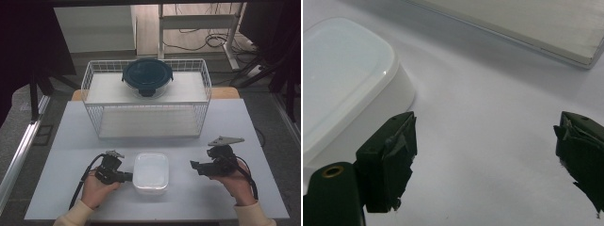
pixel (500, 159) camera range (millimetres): 182
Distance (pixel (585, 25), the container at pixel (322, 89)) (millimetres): 257
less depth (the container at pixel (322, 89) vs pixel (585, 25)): container at pixel (322, 89)
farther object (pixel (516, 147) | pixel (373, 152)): pixel (516, 147)
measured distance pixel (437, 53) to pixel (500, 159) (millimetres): 148
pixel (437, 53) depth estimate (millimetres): 251
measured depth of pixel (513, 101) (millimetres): 204
